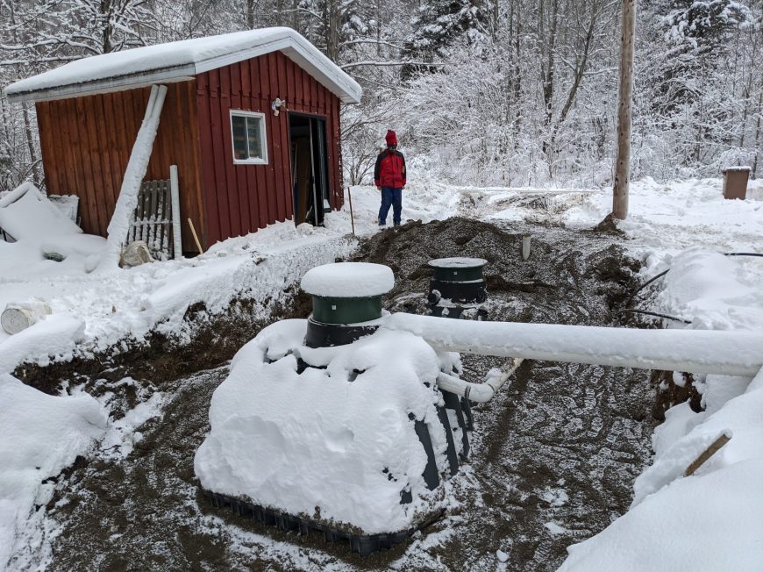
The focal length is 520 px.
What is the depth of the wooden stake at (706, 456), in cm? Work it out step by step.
Edge pixels: (684, 477), (730, 432)
Real span ≈ 24.8 cm
Span in pixels = sqrt((730 - 684)^2 + (477 - 432)^2) = 64 px
Distance from the camera = focal length * real span / span in pixels = 520 * 24.8 / 64 = 201.5 cm
